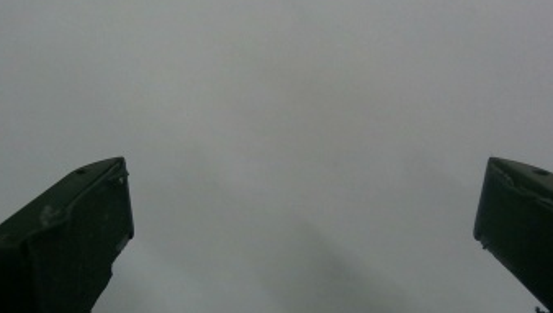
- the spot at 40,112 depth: 18.4 centimeters.
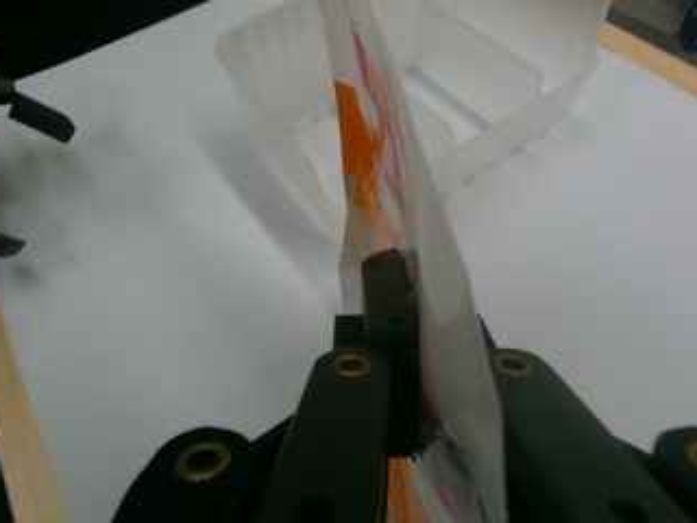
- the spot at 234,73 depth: 28.3 centimeters.
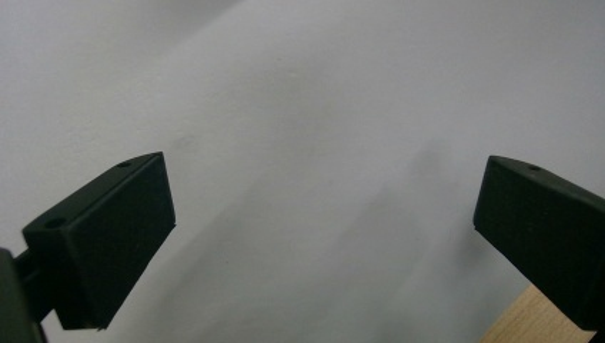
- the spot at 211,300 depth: 11.3 centimeters.
